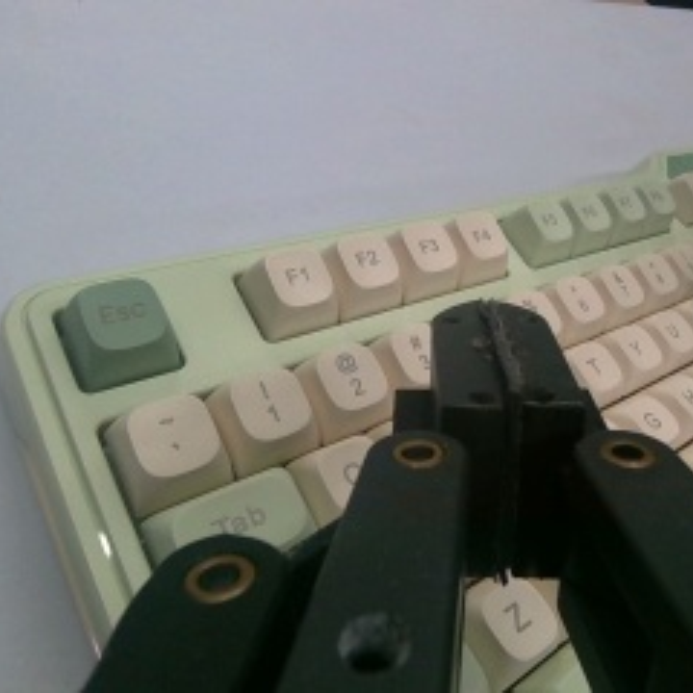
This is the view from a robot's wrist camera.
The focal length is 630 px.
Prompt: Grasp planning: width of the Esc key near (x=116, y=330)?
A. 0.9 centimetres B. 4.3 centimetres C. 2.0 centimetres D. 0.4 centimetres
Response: C. 2.0 centimetres

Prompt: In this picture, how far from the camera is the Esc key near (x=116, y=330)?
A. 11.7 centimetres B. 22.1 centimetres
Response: A. 11.7 centimetres

